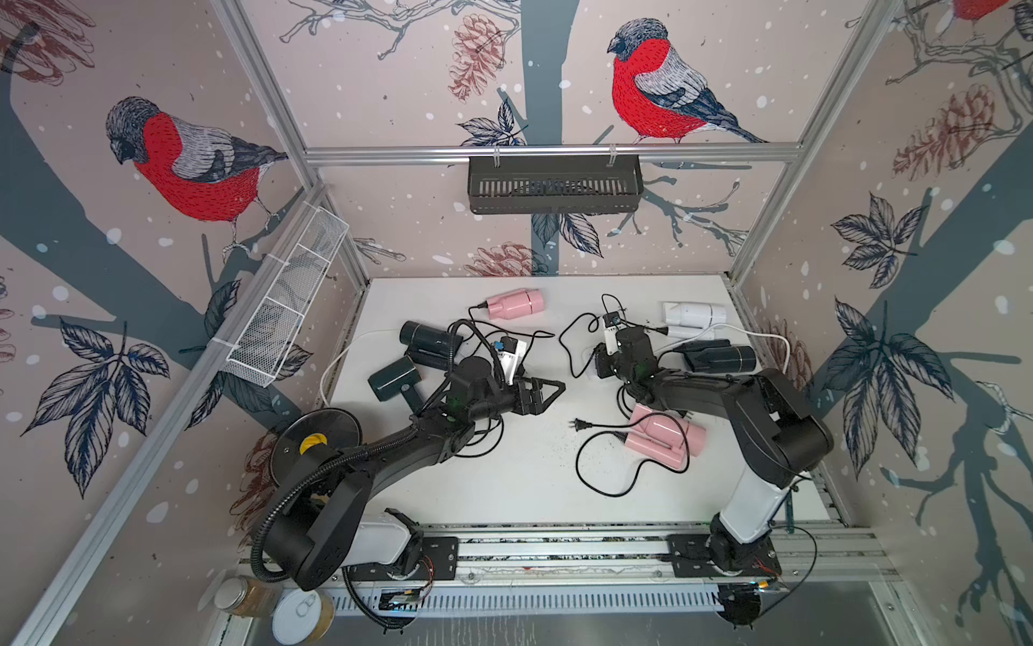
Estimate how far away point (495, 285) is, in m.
1.250
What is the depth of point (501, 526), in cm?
80.8
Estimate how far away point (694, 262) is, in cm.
123.4
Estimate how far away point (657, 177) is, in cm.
102.4
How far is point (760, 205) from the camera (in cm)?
107.1
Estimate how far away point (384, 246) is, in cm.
118.5
